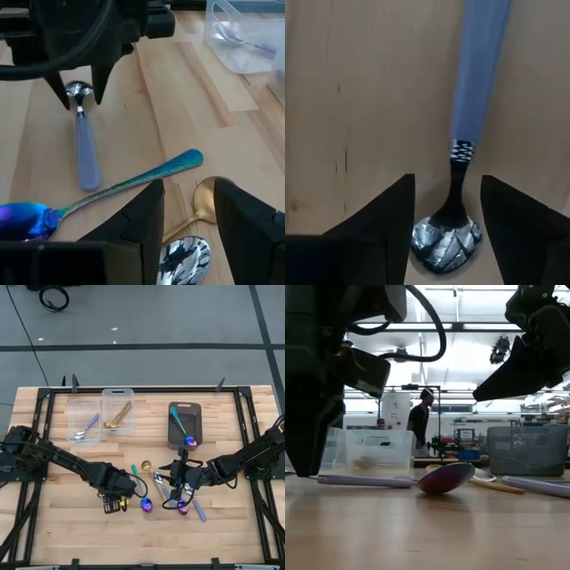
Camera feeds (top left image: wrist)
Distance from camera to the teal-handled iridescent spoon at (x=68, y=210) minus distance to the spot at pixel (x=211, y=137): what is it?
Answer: That's about -2.6 inches.
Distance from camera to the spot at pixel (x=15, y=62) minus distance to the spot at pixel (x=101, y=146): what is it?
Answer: That's about -1.9 inches.
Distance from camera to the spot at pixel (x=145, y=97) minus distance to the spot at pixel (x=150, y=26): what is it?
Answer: That's about 3.9 inches.
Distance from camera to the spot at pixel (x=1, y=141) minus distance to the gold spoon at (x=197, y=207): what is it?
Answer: That's about 2.0 inches.
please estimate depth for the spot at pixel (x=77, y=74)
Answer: I'd estimate 13.7 inches.
